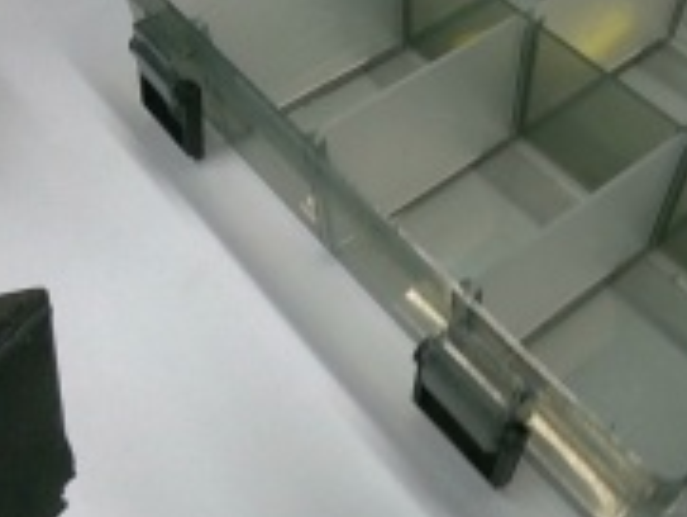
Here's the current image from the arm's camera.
Query: Is it the spot at (487, 180) or the spot at (66, 39) that's closer to the camera? Answer in a sentence.
Result: Weighing the spot at (487, 180) against the spot at (66, 39) for camera distance, the nearer is the spot at (487, 180).
Query: Find the distance between the spot at (358, 241) and the camera. [mm] Answer in a sentence.
Result: From the viewpoint of this photo, the spot at (358, 241) is 181 mm away.
Query: Say the depth of the spot at (575, 13). [mm] Answer in a sentence.
Result: The depth at the spot at (575, 13) is 203 mm.
Query: From this vantage point, how far off is the spot at (521, 180) in mm? Answer in a sentence.
Result: The z-distance from the camera to the spot at (521, 180) is 216 mm.
